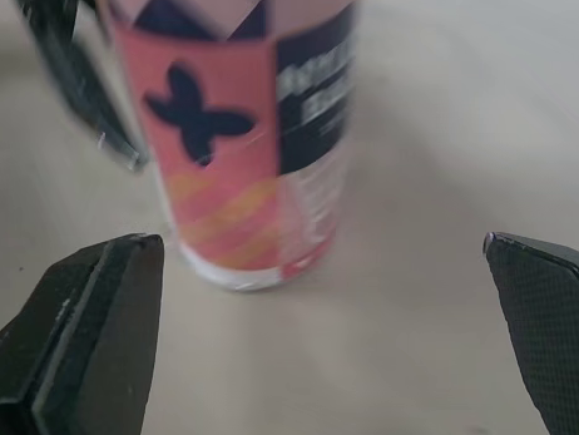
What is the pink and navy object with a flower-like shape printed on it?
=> It is a cylindrical container, like a can or tub, with a printed design.
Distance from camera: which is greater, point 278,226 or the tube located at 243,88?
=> Point 278,226.
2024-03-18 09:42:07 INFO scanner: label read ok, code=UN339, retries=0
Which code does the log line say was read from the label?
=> The log line gives the code as UN339.
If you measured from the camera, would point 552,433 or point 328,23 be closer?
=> Point 552,433.
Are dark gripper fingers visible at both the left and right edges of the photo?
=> Yes, on both sides.
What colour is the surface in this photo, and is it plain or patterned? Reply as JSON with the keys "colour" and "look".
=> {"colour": "light beige-grey", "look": "plain"}
